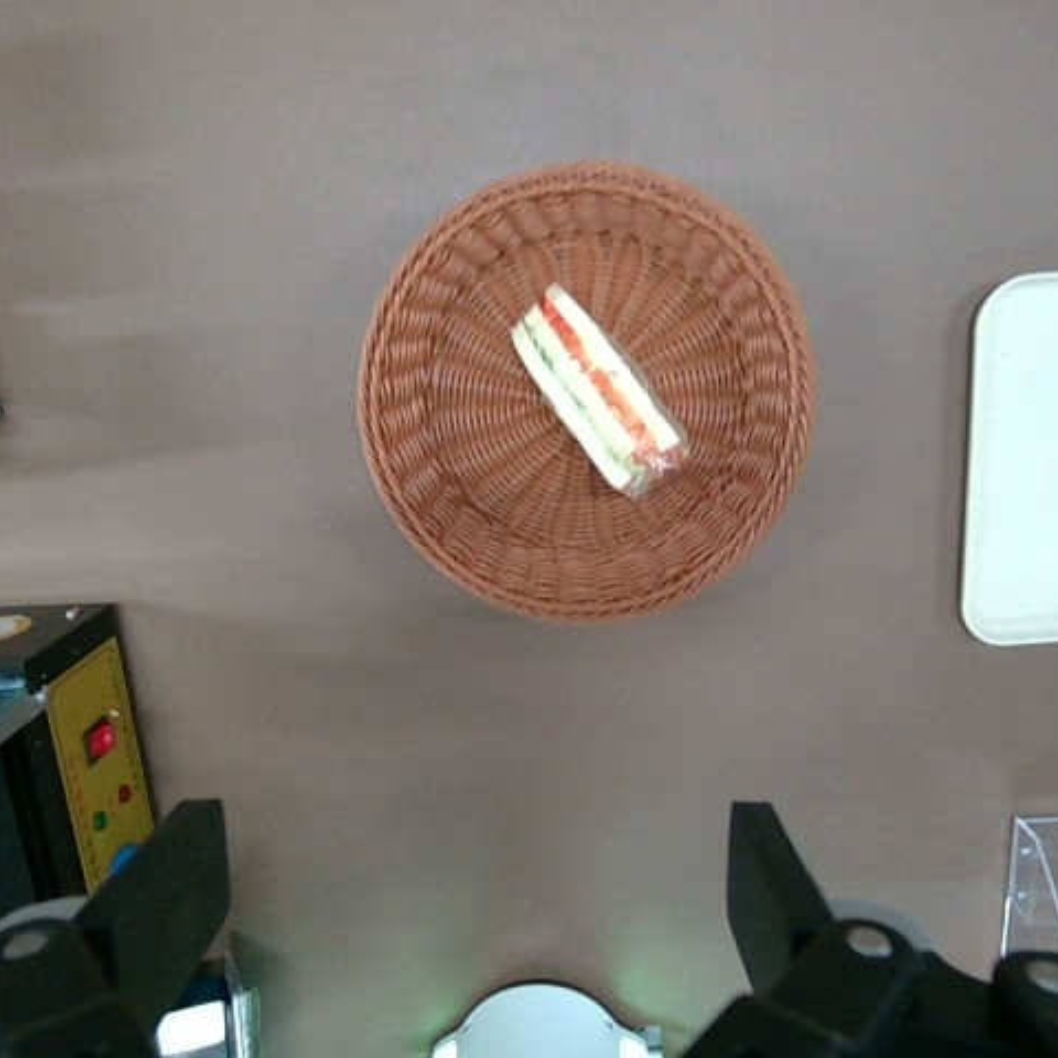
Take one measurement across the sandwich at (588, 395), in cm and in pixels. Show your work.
True size ~ 5.5 cm
Edges: (558, 418), (631, 364)
Size in the image = sqrt((631 - 558)**2 + (418 - 364)**2) = 91 px
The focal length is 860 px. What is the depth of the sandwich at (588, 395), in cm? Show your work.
Distance = focal length * true size / size in the image = 860 * 5.5 / 91 = 52.0 cm
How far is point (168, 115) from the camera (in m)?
0.561
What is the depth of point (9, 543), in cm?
64.3
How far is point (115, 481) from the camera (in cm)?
62.8
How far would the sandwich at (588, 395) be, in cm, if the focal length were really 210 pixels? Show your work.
Distance = focal length * true size / size in the image = 210 * 5.5 / 91 = 12.7 cm
